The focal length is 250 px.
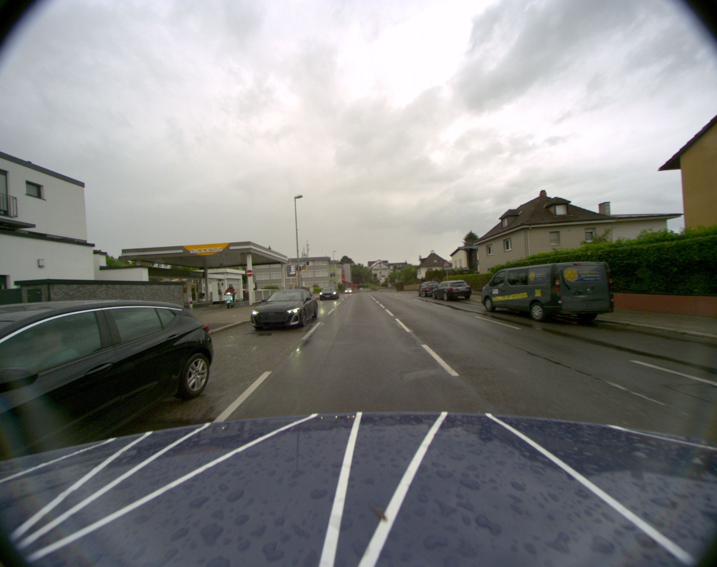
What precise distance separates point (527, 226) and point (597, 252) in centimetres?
1379

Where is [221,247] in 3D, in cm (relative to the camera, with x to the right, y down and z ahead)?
(-1123, -311, 2051)

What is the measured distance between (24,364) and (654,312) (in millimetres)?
14340

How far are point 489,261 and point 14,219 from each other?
37.9 m

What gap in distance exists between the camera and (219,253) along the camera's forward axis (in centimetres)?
2054

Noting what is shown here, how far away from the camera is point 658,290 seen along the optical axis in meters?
8.57

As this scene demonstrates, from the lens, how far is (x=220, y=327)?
10.0 metres

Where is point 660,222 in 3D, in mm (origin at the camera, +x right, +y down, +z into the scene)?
(28609, -6047, 23997)

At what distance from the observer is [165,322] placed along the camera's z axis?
11.2 ft

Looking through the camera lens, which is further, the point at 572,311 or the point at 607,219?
the point at 607,219

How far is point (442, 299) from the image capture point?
2021cm

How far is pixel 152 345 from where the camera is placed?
308 centimetres

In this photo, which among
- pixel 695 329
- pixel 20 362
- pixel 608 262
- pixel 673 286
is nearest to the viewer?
pixel 20 362

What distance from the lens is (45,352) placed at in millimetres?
2244

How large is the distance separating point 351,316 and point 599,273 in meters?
9.56

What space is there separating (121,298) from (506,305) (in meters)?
15.0

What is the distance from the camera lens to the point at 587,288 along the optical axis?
7.70 meters

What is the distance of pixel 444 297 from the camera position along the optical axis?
1949 cm

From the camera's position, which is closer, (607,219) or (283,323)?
(283,323)

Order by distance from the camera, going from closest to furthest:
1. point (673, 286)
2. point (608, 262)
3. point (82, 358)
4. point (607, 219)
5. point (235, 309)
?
point (82, 358) → point (673, 286) → point (608, 262) → point (235, 309) → point (607, 219)

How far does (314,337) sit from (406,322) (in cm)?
388

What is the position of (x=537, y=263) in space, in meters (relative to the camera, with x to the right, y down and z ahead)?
(9.69, -1.24, 13.76)
